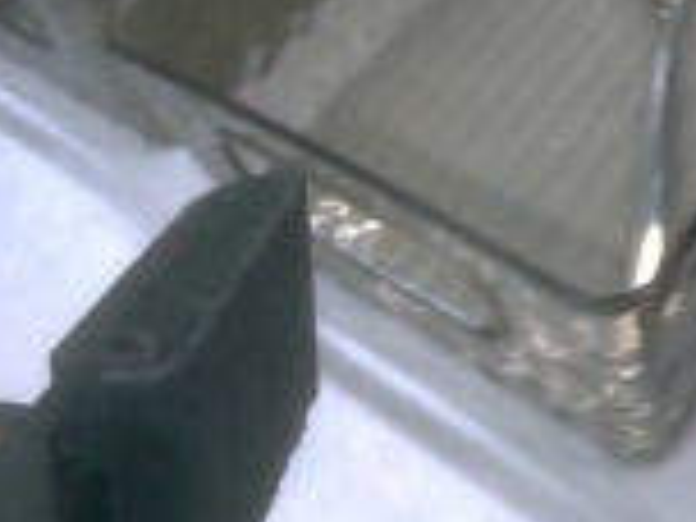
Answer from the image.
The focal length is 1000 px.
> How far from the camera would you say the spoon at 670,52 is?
28.6 centimeters
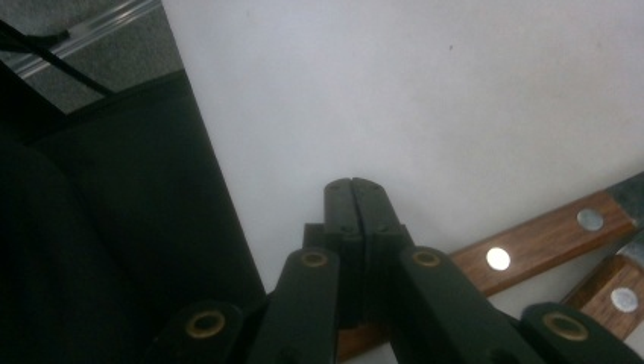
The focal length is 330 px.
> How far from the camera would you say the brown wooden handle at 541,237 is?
9.1 centimeters
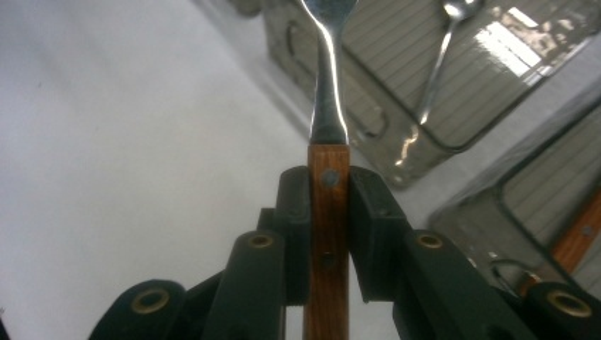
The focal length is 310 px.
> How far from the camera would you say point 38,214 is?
20.1 centimeters
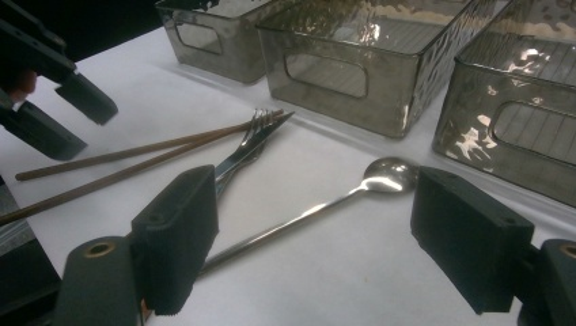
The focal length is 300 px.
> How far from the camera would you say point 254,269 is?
18.4 centimeters
